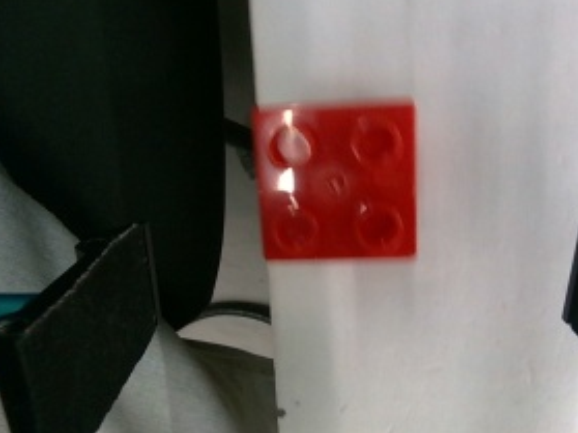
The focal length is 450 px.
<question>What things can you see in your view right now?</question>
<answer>A red square block on a white surface, black gripper fingers at the edges, a large dark object and some grey fabric.</answer>
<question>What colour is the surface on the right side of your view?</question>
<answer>White</answer>
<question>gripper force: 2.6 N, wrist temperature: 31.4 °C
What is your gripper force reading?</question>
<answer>2.6 N</answer>
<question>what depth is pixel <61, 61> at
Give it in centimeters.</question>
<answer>22.6 centimeters</answer>
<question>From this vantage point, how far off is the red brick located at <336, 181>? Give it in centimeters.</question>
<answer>8.8 centimeters</answer>
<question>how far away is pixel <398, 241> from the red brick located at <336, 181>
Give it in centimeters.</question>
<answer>1.7 centimeters</answer>
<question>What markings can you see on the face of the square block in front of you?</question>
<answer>Four round circles, one near each corner</answer>
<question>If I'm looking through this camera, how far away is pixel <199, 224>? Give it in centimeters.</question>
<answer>27.4 centimeters</answer>
